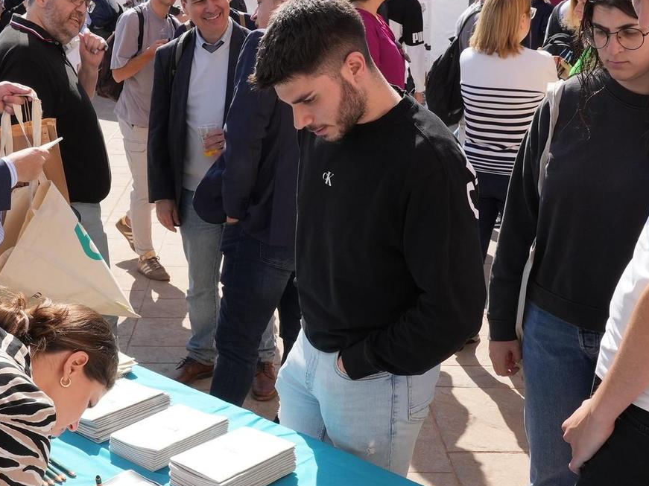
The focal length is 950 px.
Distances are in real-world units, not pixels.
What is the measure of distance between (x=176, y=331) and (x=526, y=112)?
2074 millimetres

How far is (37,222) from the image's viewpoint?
259 centimetres

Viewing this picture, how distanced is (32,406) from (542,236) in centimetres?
140

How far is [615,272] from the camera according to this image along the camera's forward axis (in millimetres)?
2233

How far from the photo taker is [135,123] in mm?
6016

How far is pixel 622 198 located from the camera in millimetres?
2201

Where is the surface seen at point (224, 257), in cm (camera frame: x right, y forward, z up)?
(-39, 361, -6)

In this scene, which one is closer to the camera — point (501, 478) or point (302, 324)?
point (302, 324)

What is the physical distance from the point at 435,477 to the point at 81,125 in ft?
6.63

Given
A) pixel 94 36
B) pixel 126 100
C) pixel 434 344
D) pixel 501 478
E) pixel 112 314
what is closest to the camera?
pixel 434 344

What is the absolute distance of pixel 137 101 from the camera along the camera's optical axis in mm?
5980

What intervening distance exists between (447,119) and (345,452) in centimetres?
353

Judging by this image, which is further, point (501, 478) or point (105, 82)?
point (105, 82)

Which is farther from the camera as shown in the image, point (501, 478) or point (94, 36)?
point (94, 36)

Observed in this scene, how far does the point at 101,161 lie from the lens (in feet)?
13.0

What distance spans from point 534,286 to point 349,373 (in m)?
0.56

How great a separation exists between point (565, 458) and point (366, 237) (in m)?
0.77

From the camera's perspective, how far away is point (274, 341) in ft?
14.5

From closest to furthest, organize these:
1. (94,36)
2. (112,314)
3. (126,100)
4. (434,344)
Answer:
(434,344) → (112,314) → (94,36) → (126,100)

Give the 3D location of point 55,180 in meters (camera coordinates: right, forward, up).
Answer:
(-0.87, 3.01, 0.20)

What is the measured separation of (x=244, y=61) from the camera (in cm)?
366

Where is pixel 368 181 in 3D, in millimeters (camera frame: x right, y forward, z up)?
(93, 2109, 134)

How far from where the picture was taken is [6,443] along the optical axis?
1.47 metres
